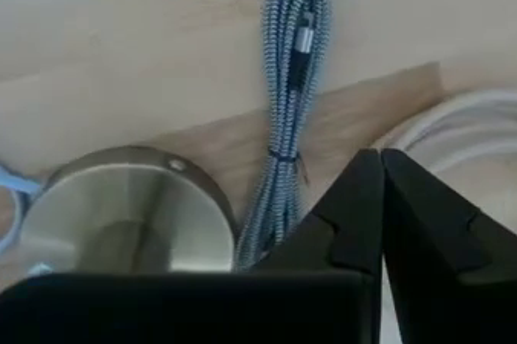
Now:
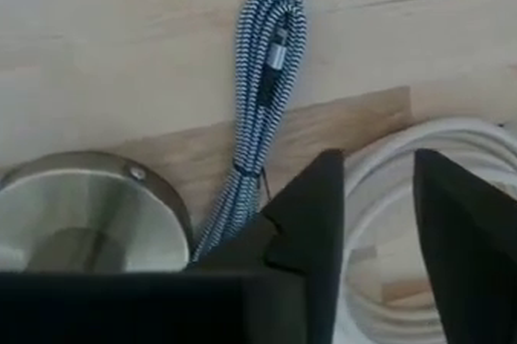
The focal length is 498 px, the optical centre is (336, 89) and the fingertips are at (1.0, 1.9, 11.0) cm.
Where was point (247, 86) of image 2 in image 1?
[277, 72]
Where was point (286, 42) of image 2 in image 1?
[313, 25]
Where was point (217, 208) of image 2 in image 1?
[257, 195]
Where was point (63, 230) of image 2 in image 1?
[110, 224]
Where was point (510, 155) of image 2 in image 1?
out of view
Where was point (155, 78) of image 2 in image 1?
[186, 71]
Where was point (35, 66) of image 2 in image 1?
[71, 67]
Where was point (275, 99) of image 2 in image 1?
[306, 83]
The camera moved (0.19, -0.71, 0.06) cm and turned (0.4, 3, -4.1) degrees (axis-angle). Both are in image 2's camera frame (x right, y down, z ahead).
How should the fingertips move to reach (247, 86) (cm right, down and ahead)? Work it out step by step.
In image 1: (277, 72)
Lens distortion: small
With the camera's turn undone = (277, 72) rotated by (-0.4, -3, 4.1) degrees = (252, 70)
Disparity in y = 70 - 86 = -16 px
Pixels from centre = 70 - 89 = -19 px
Depth = (focal length * move down - pixels from centre * move ahead) / disparity = (498 * (-0.71) - (-19) * 0.06) / (-16) = (-353.58 - (-1.14)) / (-16) = -352.44 / (-16) = 22.0 cm
Right of the camera = (x - centre x) * depth / focal length = (247 - 336) * 22.0 / 498 = -3.9 cm
Down from the camera = (y - centre y) * depth / focal length = (86 - 89) * 22.0 / 498 = -0.1 cm
Offset = (right, down, depth) - fingertips = (-3.9, -0.1, 22.0) - (1.0, 1.9, 11.0) = (-4.9, -2.0, 11.0) cm
Would the fingertips close on that exact spot? no
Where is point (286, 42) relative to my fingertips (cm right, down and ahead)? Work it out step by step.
In image 1: (313, 25)
Lens distortion: small
With the camera's turn undone = (313, 25) rotated by (-0.4, -3, 4.1) degrees = (291, 26)
Disparity in y = 26 - 42 = -16 px
Pixels from centre = 26 - 89 = -63 px
Depth = (focal length * move down - pixels from centre * move ahead) / disparity = (498 * (-0.71) - (-63) * 0.06) / (-16) = (-353.58 - (-3.78)) / (-16) = -349.8 / (-16) = 21.9 cm
Right of the camera = (x - centre x) * depth / focal length = (286 - 336) * 21.9 / 498 = -2.2 cm
Down from the camera = (y - centre y) * depth / focal length = (42 - 89) * 21.9 / 498 = -2.1 cm
Offset = (right, down, depth) - fingertips = (-2.2, -2.1, 21.9) - (1.0, 1.9, 11.0) = (-3.2, -4.0, 10.9) cm
Would the fingertips close on that exact spot? no
